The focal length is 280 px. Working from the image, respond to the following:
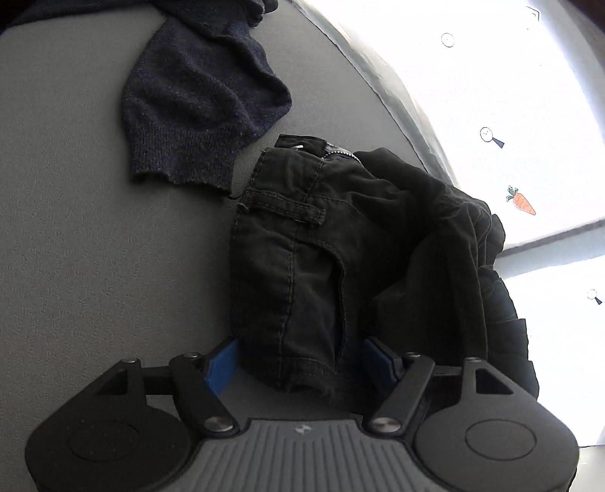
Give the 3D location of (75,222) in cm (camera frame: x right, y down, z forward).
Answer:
(-13.1, -3.2, 12.4)

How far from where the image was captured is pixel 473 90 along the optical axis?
13.56 inches

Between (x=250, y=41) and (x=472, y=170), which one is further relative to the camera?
(x=472, y=170)

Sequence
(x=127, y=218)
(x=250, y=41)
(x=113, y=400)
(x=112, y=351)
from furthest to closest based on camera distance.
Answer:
(x=250, y=41)
(x=127, y=218)
(x=112, y=351)
(x=113, y=400)

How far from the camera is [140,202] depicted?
15.3cm

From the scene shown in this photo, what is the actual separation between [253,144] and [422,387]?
218 millimetres

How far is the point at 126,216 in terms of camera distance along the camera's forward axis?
146mm

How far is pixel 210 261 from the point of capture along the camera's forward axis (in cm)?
17.6

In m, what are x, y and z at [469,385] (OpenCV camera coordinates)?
(0.051, 0.033, 0.071)

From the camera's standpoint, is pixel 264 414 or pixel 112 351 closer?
pixel 112 351

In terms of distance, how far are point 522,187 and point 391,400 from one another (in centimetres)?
52.3

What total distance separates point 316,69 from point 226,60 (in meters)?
0.17

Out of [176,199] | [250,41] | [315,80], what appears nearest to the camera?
[176,199]

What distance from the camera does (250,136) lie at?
0.645 ft

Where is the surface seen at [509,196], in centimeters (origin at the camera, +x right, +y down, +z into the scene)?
(38.5, -14.9, 40.6)

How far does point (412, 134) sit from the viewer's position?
44.0 centimetres

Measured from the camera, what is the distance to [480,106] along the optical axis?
0.35 meters

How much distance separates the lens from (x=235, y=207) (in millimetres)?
194

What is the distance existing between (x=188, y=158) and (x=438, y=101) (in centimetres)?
46.8

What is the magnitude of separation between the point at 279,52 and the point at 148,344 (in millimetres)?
364

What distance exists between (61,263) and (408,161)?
461mm

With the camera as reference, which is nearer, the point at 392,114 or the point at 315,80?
the point at 315,80

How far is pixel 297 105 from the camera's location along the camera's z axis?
271mm
